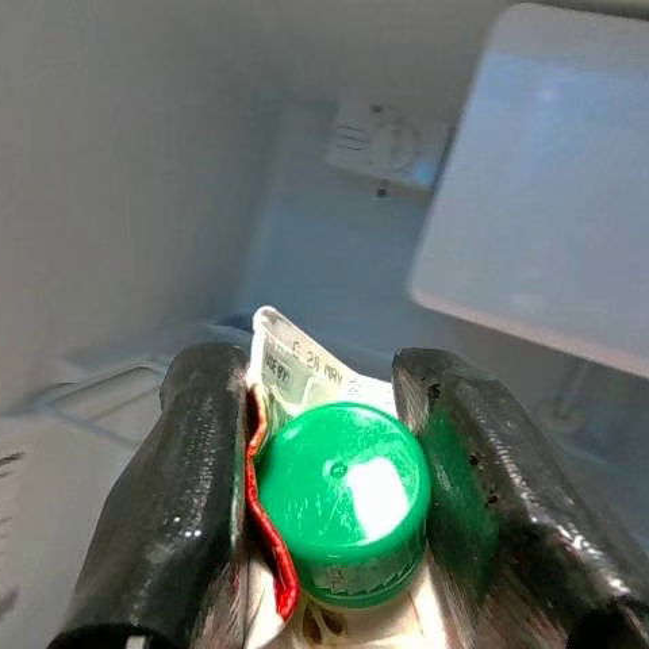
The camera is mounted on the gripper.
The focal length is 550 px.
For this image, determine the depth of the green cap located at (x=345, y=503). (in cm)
7.6 cm
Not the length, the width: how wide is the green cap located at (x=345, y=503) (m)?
0.023 m
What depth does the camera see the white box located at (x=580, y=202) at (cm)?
17.2 cm
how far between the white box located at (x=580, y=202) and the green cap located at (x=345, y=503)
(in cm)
14.4 cm
